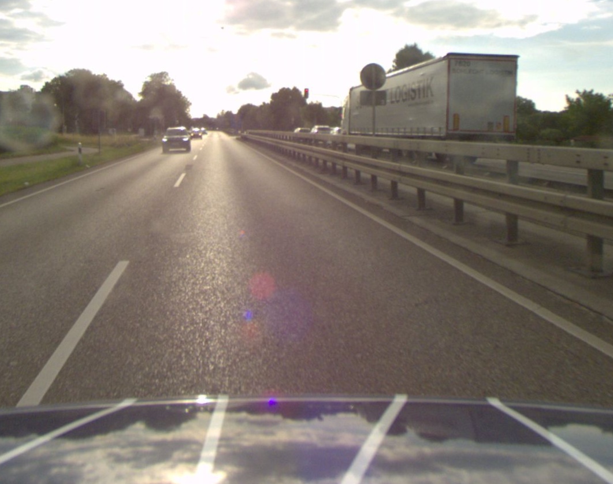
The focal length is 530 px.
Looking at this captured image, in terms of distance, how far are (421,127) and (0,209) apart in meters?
16.0

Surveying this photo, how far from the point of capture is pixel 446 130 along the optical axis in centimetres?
1941

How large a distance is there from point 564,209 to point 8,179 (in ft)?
58.9

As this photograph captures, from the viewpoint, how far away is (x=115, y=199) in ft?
39.7

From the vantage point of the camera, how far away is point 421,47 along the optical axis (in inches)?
2535

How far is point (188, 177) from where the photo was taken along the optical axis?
16.9 m

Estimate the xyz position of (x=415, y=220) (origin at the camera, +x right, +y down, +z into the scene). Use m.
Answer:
(1.67, -0.41, 9.04)

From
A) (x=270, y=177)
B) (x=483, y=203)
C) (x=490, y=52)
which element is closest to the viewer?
(x=483, y=203)

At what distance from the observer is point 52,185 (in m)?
15.2

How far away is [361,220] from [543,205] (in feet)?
11.4

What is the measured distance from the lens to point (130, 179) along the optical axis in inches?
657

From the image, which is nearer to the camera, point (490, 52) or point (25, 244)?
point (25, 244)

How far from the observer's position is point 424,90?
21.0 metres

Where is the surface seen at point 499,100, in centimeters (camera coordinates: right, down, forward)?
(664, -508, 1933)

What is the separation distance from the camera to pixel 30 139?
118ft

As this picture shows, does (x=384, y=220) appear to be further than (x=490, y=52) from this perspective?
No

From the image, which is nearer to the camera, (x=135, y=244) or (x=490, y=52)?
(x=135, y=244)

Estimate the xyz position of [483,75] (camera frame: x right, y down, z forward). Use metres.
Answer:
(6.11, -5.96, 19.10)

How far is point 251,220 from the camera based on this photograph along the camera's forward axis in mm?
9153

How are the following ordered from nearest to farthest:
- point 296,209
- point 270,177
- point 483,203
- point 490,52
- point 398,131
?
1. point 483,203
2. point 296,209
3. point 270,177
4. point 490,52
5. point 398,131

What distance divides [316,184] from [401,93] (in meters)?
11.4

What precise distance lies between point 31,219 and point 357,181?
296 inches

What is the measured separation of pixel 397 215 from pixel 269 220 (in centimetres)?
221
